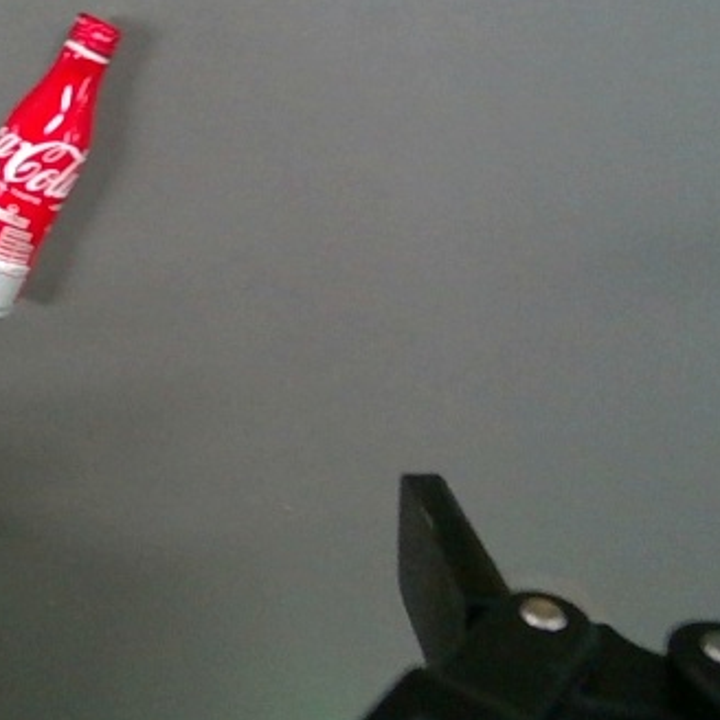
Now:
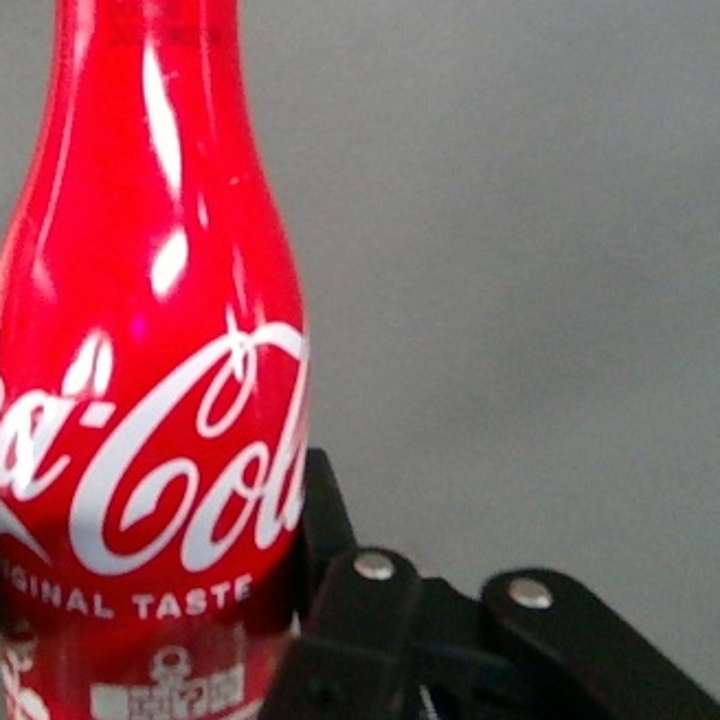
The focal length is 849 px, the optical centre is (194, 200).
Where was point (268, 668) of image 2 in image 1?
moved
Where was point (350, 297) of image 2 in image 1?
[181, 157]
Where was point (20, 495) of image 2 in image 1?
moved
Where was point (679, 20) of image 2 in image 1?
[441, 23]
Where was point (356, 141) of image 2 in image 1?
[207, 54]
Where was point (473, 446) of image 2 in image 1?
[243, 277]
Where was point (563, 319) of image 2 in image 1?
[320, 205]
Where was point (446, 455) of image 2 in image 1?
[224, 278]
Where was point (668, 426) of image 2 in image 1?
[376, 294]
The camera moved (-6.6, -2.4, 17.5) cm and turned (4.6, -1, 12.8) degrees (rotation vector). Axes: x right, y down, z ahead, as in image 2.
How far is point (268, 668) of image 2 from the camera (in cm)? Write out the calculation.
Match in image 1: it moved, so can't triangulate
Estimated depth ≈ 12.5 cm
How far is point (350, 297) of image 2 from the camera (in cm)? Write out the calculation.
Match in image 1: (181, 157)
Lens distortion: small
With the camera's turn undone = (181, 157) rotated by (-4.6, 1, -12.8) degrees = (194, 227)
Shift in x = 194 − 350 = -156 px
Pixels from centre = 194 − 194 = 0 px
Depth = (focal length × move right − pixels from centre × move ahead) ÷ shift = (849 × (-6.6) − 0 × 17.5) ÷ (-156) = (-5603.4 − 0) ÷ (-156) = -5603.4 ÷ (-156) = 35.9 cm
